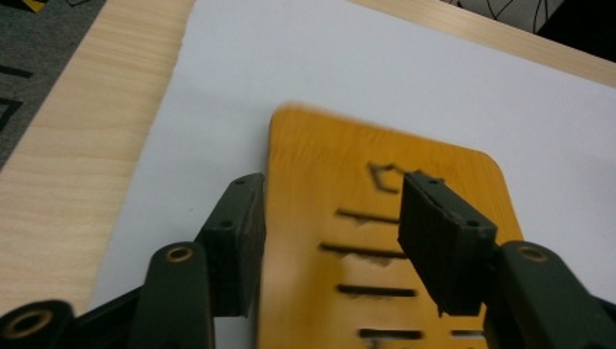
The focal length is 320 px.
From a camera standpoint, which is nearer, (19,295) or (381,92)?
(19,295)

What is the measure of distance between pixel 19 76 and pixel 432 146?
42.65 inches

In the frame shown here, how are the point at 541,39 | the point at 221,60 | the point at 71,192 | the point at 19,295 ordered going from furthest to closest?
the point at 541,39 > the point at 221,60 > the point at 71,192 > the point at 19,295

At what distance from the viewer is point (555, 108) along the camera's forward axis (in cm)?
25.1

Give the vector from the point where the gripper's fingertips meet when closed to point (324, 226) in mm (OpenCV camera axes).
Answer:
(-2, 14, 22)

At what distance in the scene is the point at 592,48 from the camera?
48.27 inches

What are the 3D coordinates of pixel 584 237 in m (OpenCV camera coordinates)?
(0.165, 0.037, 0.186)

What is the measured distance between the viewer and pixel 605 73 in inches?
14.28

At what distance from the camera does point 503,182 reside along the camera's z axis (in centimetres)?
18.4

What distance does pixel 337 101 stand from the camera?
0.181 meters

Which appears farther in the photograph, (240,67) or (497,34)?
(497,34)

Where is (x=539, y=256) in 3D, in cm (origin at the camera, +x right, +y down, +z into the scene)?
(4.9, 1.7, 6.5)

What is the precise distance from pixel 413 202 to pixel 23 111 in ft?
3.385

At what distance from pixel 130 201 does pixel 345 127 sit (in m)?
0.106

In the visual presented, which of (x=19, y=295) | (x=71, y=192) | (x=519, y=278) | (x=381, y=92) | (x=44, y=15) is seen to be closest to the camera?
(x=519, y=278)

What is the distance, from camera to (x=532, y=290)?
2.20 inches

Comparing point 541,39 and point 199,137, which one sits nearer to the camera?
point 199,137

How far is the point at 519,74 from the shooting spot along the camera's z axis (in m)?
0.260

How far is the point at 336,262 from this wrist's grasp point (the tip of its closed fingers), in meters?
0.032

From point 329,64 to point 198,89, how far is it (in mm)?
82

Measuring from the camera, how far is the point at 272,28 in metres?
0.196

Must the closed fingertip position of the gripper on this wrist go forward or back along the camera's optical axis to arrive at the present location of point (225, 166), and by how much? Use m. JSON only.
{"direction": "forward", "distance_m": 0.027}

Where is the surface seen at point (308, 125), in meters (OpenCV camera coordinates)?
(0.001, -0.025, 0.160)

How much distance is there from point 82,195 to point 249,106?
84 mm

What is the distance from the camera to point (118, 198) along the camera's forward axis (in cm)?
13.7

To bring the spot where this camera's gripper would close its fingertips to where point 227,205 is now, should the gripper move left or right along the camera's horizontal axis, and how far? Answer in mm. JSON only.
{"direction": "left", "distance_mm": 30}

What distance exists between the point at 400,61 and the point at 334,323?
0.580 ft
